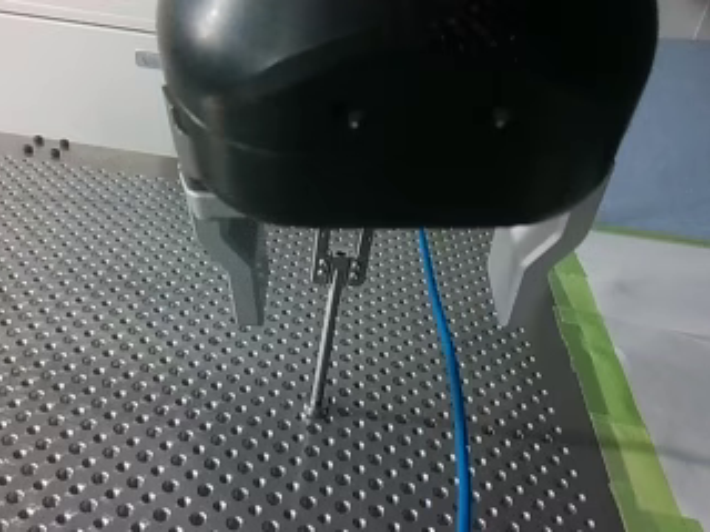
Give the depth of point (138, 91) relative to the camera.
I'd estimate 1205mm.
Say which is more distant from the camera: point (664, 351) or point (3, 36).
It's point (3, 36).
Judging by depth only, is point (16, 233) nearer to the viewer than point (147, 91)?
yes
